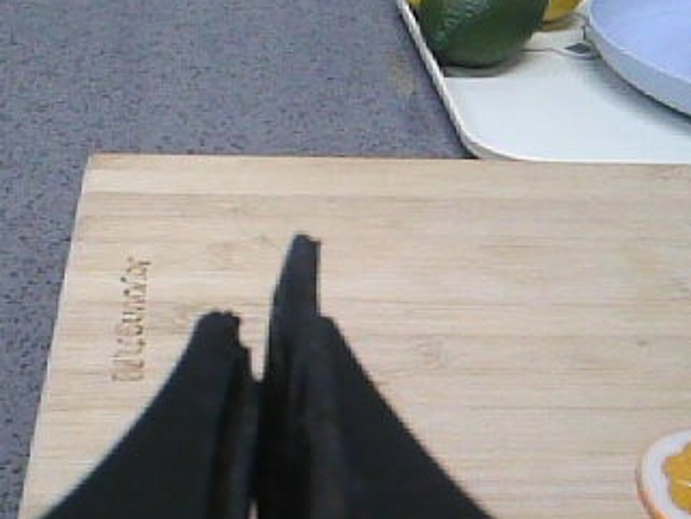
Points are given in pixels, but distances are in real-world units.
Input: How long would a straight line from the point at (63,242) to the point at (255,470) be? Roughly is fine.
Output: approx. 34 centimetres
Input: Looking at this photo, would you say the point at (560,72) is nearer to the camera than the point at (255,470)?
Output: no
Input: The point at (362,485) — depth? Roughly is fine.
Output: approx. 8 centimetres
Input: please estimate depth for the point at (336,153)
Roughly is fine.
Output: approx. 52 centimetres
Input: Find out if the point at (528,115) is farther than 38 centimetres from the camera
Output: yes
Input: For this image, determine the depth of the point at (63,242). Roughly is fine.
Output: approx. 44 centimetres
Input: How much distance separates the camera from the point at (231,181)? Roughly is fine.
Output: approx. 46 centimetres
